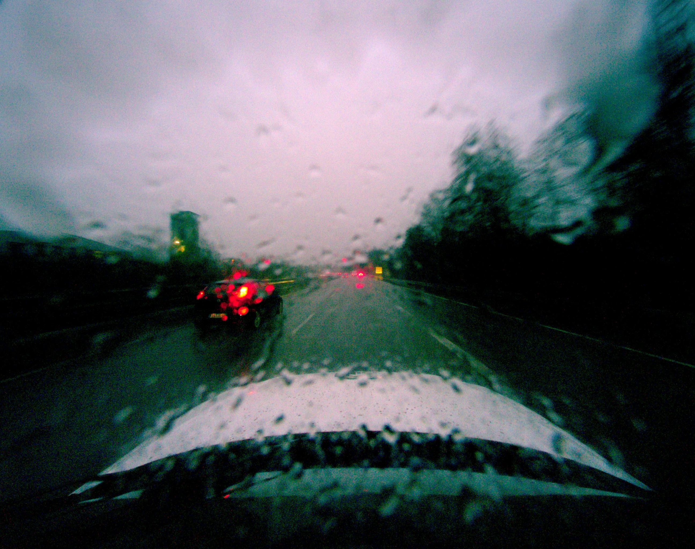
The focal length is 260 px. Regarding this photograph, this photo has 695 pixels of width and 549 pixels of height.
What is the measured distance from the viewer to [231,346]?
5.59m

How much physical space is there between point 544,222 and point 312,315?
18.2 meters

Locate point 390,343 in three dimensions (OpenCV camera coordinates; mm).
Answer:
(874, 1582, 5926)

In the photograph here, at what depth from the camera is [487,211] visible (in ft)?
59.5

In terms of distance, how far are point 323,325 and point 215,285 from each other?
329 cm

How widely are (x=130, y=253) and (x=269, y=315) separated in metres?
26.6

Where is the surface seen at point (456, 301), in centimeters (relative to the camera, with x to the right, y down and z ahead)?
(576, 157, 1435)

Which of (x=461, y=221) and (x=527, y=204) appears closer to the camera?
(x=527, y=204)

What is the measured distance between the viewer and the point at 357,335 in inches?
258

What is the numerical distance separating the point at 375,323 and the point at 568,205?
694 inches

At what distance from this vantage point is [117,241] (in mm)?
25080

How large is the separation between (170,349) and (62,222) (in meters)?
23.8

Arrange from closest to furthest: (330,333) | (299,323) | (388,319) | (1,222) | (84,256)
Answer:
(330,333) < (299,323) < (388,319) < (1,222) < (84,256)

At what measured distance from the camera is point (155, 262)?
26838mm

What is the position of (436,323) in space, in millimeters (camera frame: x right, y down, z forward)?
(2598, 1561, 8080)

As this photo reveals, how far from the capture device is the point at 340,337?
6473mm

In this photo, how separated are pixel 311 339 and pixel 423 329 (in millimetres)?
3131

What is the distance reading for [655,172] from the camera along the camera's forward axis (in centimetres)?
598

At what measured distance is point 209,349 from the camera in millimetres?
5430

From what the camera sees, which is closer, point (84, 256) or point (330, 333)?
point (330, 333)

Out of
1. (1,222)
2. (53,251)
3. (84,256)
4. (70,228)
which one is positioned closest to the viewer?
(1,222)

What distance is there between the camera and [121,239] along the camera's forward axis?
978 inches

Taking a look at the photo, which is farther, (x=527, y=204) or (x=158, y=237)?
(x=158, y=237)
